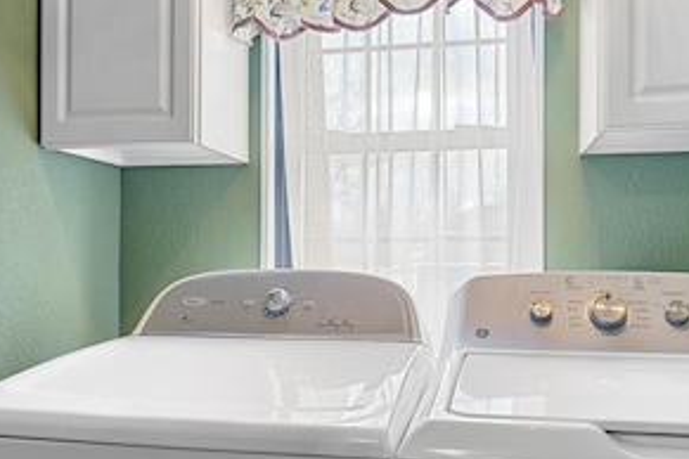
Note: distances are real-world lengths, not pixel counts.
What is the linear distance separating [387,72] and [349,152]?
0.26m

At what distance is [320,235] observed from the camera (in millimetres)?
2064

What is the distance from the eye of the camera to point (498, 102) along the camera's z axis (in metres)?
1.97

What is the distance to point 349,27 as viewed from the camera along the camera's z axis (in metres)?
1.93

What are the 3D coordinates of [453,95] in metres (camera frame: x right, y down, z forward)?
(0.32, -0.38, 1.99)

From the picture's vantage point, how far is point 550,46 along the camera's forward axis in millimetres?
1944

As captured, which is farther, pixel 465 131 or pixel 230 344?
pixel 465 131

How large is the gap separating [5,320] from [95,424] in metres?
0.81

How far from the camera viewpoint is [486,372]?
4.08ft

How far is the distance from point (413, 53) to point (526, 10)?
0.35 m

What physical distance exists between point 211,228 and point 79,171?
15.9 inches

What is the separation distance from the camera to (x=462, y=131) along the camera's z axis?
198 cm

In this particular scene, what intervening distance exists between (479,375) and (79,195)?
131 cm

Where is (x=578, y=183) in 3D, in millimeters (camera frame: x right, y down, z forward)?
(662, -127, 1912)

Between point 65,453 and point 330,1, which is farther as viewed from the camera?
point 330,1

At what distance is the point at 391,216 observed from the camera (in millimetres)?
2016

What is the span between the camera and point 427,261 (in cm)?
198

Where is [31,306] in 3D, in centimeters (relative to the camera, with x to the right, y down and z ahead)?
(-79, 20, 179)

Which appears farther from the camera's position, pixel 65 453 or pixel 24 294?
pixel 24 294

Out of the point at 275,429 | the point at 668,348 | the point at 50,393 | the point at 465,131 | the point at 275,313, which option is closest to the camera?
the point at 275,429

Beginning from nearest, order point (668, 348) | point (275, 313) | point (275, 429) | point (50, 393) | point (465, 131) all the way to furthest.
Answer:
point (275, 429), point (50, 393), point (668, 348), point (275, 313), point (465, 131)

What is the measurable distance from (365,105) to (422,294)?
1.91ft

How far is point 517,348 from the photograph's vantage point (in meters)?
1.47
